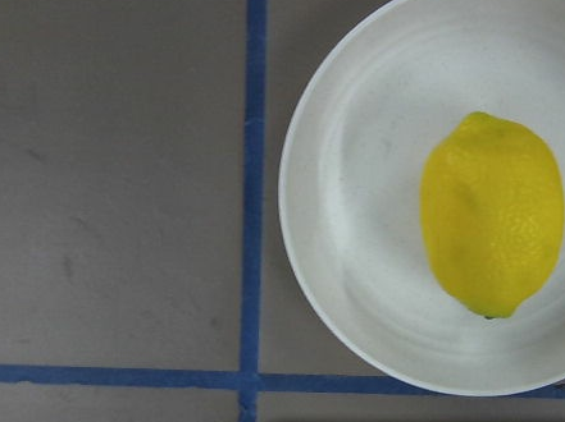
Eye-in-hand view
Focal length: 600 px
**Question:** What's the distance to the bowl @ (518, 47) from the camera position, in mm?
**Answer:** Maybe 290 mm.

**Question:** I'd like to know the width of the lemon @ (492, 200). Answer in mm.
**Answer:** 61 mm or so.

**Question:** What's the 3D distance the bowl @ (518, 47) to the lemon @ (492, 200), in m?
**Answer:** About 0.09 m.

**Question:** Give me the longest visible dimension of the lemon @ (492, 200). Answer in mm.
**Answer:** About 87 mm, I think.

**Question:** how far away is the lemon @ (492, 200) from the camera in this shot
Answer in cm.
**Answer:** About 24 cm from the camera.

